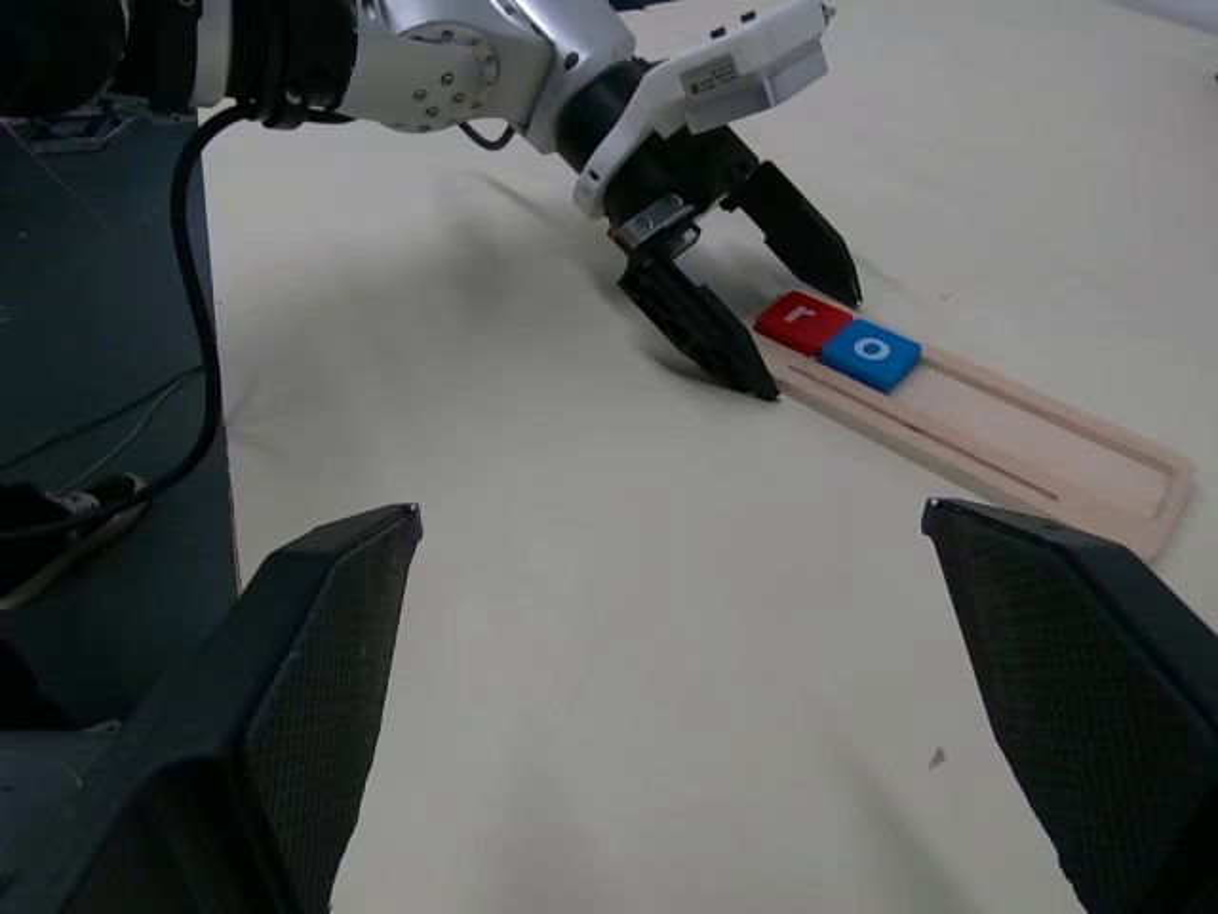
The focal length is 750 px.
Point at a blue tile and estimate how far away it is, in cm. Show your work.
Position in the image: (878, 357)
Endpoints: (836, 335), (909, 372)
Size in pixels = sqrt((909 - 836)**2 + (372 - 335)**2) = 82 px
Actual size ~ 3.3 cm
Distance from the camera = focal length * actual size / size in pixels = 750 * 3.3 / 82 = 30.2 cm
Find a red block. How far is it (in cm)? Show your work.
Position in the image: (796, 322)
Endpoints: (772, 306), (831, 336)
Size in pixels = sqrt((831 - 772)**2 + (336 - 306)**2) = 66 px
Actual size ~ 2.9 cm
Distance from the camera = focal length * actual size / size in pixels = 750 * 2.9 / 66 = 33.0 cm
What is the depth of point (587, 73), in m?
0.310
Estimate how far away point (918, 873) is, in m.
0.174
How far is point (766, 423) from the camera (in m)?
0.293
